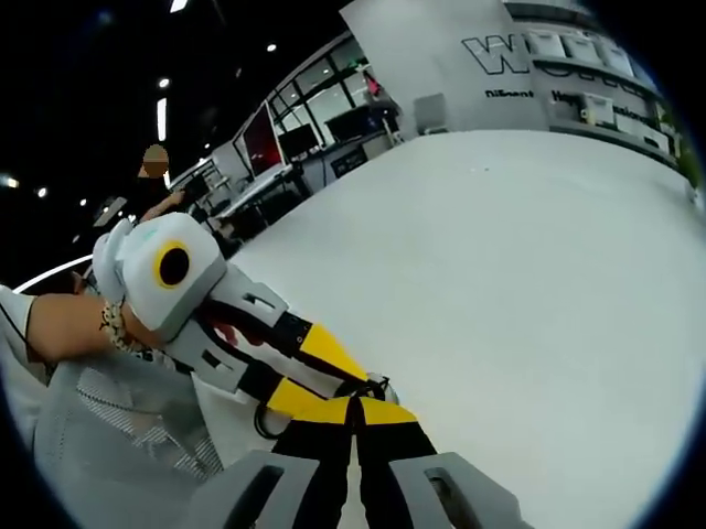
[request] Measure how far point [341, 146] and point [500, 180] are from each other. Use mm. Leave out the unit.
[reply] 1964
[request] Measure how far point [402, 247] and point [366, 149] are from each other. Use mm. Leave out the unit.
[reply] 2176
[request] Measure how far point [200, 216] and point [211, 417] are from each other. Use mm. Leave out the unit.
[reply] 3824
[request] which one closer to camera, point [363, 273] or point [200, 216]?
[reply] point [363, 273]
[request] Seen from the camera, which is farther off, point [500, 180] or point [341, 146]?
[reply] point [341, 146]
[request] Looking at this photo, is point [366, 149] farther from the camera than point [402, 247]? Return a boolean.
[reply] true
